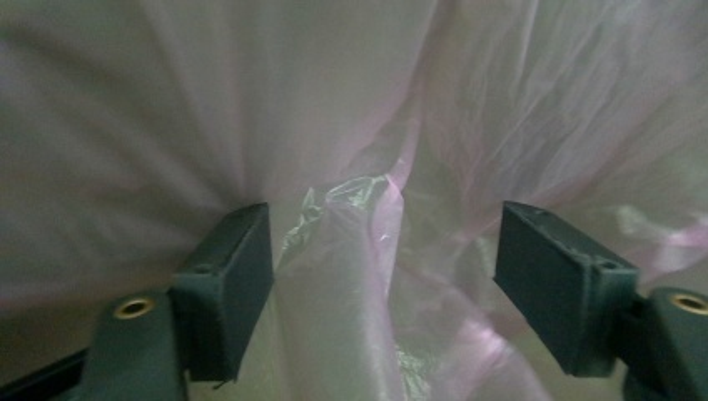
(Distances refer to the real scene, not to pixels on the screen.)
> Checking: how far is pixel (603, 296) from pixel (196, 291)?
approximately 2.9 inches
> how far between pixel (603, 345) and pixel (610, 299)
approximately 0.4 inches
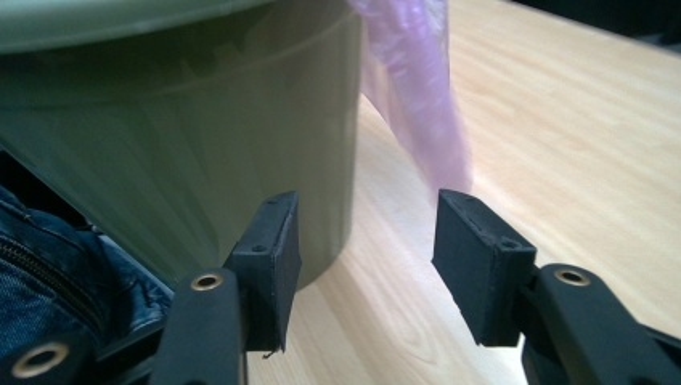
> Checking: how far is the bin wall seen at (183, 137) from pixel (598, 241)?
approximately 11.1 inches
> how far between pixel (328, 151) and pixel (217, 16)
approximately 3.5 inches
